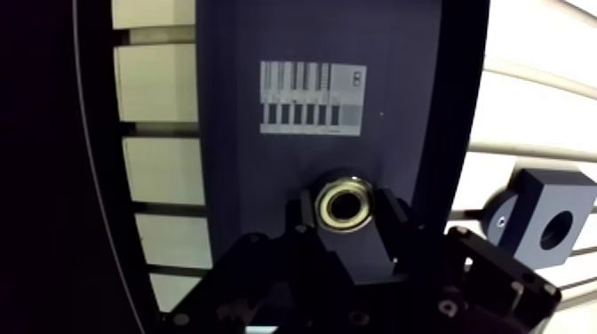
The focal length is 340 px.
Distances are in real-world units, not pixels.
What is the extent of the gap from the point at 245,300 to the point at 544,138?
21.1 cm

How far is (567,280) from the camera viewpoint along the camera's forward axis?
9.96 inches

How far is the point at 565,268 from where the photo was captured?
244 millimetres

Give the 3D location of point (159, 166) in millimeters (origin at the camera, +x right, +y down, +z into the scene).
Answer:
(-70, -2, 180)

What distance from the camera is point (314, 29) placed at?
0.14 m

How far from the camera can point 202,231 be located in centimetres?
20.0

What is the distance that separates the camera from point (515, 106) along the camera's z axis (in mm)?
171

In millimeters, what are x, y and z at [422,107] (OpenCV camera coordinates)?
(70, -32, 163)

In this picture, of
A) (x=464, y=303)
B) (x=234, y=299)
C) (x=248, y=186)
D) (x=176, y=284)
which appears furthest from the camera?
(x=176, y=284)

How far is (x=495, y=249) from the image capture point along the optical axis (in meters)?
0.11

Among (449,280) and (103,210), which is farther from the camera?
(103,210)

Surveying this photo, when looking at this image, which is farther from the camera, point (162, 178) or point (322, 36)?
point (162, 178)

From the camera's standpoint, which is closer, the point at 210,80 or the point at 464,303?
the point at 464,303

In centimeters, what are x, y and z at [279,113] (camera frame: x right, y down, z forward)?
(-0.3, -2.7, 16.2)

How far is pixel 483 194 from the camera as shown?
0.645ft

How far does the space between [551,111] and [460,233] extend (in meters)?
0.13

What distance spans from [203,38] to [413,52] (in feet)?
0.32

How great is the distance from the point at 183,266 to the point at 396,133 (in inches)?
6.09

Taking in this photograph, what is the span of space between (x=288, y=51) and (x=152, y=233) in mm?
136

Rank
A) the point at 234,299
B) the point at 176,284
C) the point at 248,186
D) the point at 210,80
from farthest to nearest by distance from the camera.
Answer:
the point at 176,284, the point at 248,186, the point at 210,80, the point at 234,299

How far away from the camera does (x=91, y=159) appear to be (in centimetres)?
16.7

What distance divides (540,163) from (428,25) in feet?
0.44

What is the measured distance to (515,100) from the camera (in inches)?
6.66
